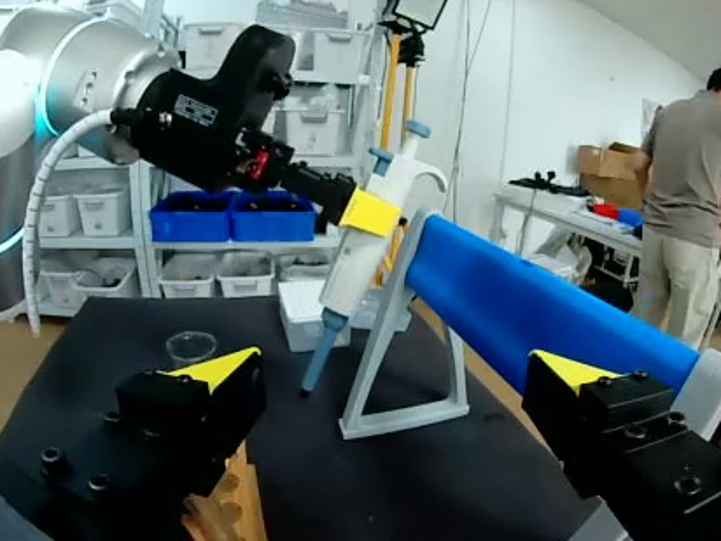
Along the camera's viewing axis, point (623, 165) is 100.6 in out.
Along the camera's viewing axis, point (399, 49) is 64.8 in out.
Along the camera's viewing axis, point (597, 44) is 97.8 in out.
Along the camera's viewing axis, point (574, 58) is 97.7 in out.
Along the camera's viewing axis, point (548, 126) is 104.4 in out.
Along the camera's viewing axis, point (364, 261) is 10.3 in out.
